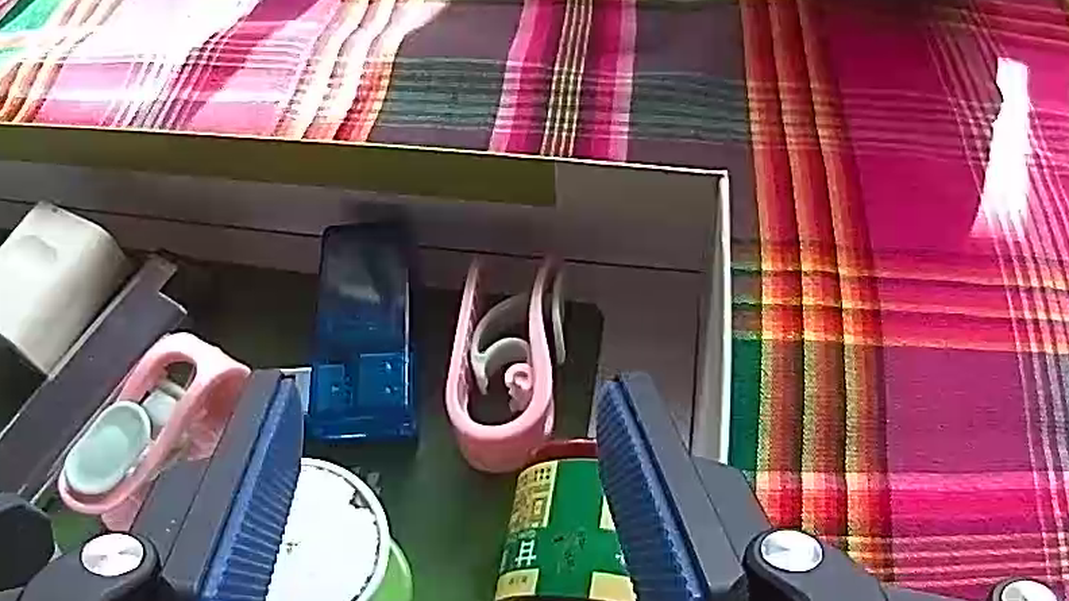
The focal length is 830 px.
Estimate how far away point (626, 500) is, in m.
0.100
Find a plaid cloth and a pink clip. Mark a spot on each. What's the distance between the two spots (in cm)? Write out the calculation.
Plaid cloth: pixel (1042, 326), depth ≈ 17.2 cm
Pink clip: pixel (487, 355), depth ≈ 17.5 cm
Offset in the image plane ≈ 14.6 cm
Depth offset = 17.5 - 17.2 = 0.3 cm
Distance = √(offset in the image plane² + depth offset²) = √(14.6² + 0.3²) = 14.6 cm
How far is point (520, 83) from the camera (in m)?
0.256
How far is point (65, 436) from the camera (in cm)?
17.6
